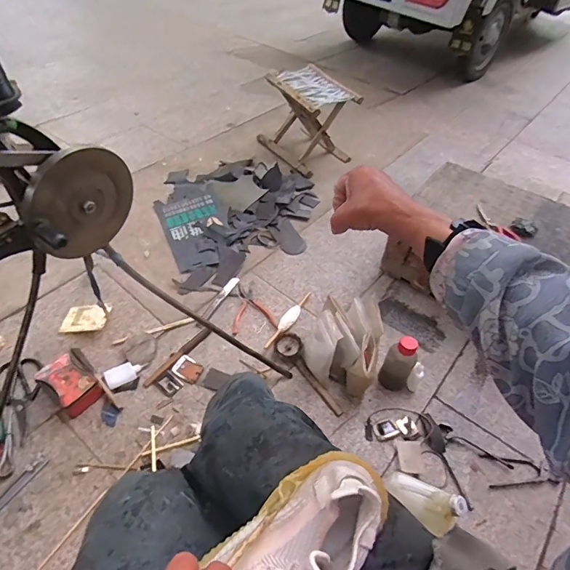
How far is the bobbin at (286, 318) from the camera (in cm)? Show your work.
Opposite edges: (311, 293), (263, 348)
Real size ≈ 19.1 cm
Apparent size = sqrt((311 - 263)^2 + (348 - 293)^2) = 73 px
Focal length ≈ 410 px
Distance from the camera = focal length * real size / apparent size = 410 * 19.1 / 73 = 107.3 cm
